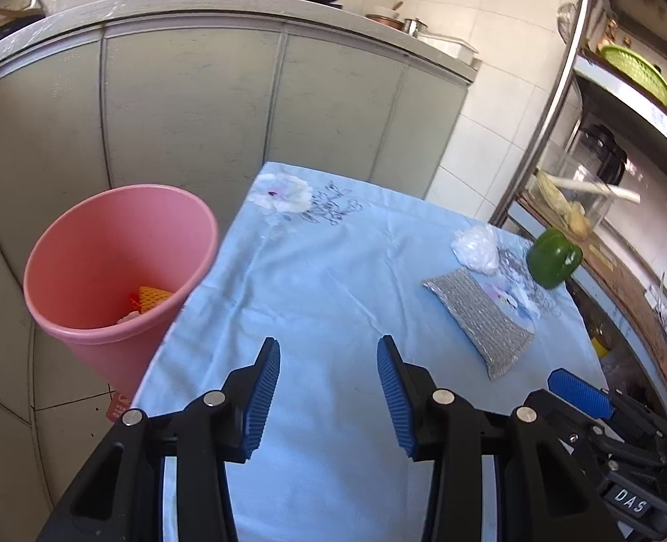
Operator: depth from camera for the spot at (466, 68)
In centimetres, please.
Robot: 76.5 cm
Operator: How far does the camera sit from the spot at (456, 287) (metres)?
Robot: 0.291 m
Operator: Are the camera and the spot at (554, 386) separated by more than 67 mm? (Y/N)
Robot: Y
